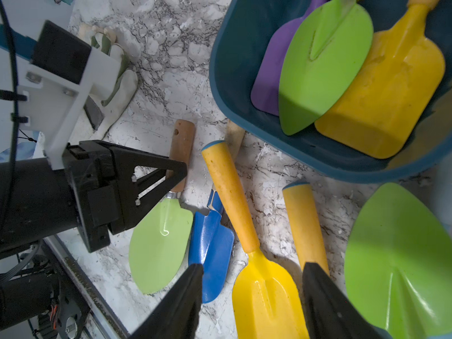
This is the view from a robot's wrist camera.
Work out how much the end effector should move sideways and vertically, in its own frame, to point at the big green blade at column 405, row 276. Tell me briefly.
Go 4.3 in right and 1.3 in down.

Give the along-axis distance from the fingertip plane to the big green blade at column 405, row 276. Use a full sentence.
The forward distance from the fingertips along the gripper's axis to the big green blade at column 405, row 276 is 1.0 in.

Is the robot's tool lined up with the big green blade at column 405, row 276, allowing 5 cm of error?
no

